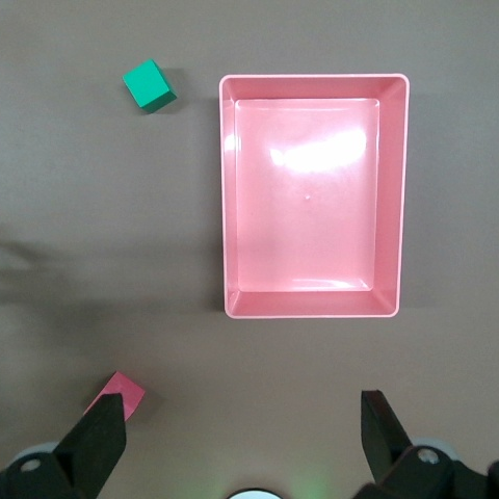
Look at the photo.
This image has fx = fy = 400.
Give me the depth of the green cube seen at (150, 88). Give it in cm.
That's 55.4 cm.

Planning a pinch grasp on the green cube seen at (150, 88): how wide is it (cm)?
5.2 cm

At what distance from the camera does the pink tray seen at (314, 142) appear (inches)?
Looks like 24.1 in.

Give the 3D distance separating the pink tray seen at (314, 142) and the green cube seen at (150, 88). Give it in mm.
Roughly 248 mm.

